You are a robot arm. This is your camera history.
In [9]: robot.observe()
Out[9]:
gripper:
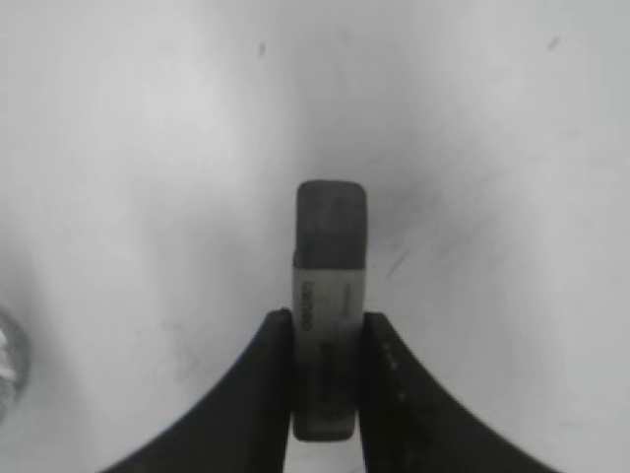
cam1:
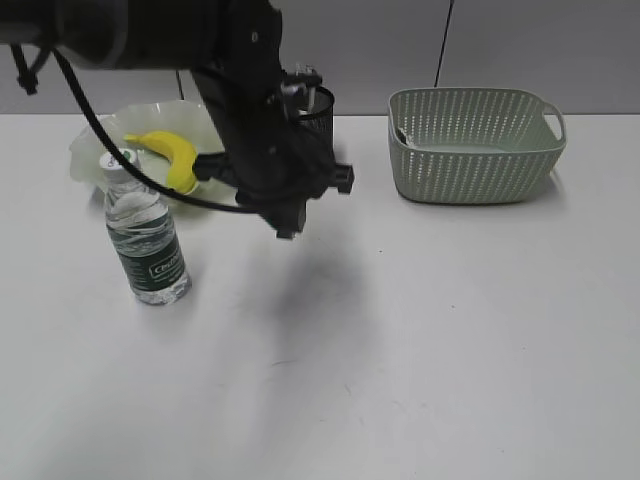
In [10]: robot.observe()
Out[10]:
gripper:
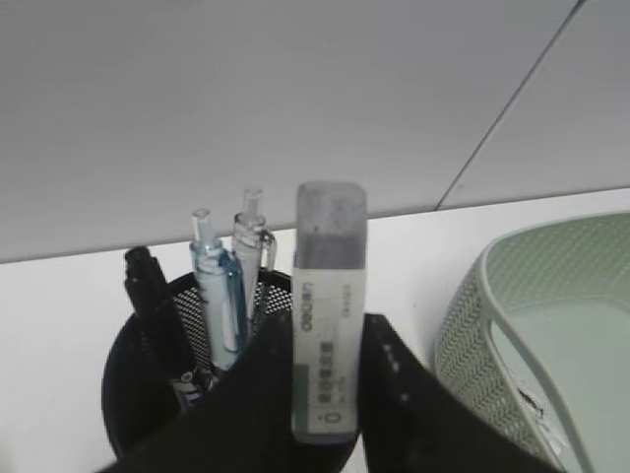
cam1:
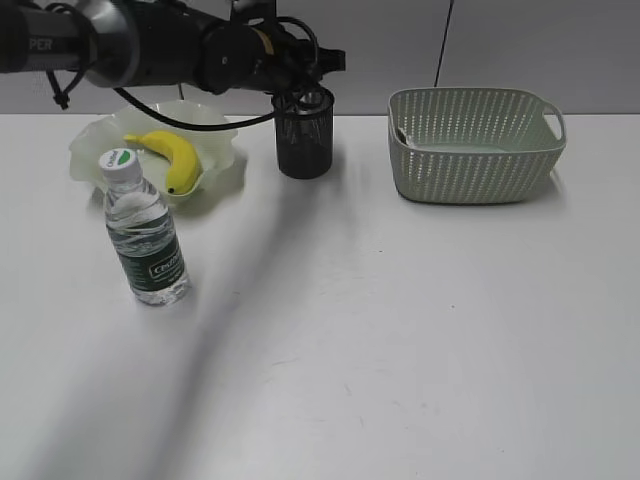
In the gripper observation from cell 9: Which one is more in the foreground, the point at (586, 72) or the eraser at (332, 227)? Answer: eraser at (332, 227)
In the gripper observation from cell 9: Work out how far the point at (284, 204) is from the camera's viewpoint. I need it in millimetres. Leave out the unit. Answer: 194
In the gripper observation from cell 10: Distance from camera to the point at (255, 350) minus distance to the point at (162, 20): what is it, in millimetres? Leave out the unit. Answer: -93
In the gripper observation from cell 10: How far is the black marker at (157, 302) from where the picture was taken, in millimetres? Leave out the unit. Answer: 154
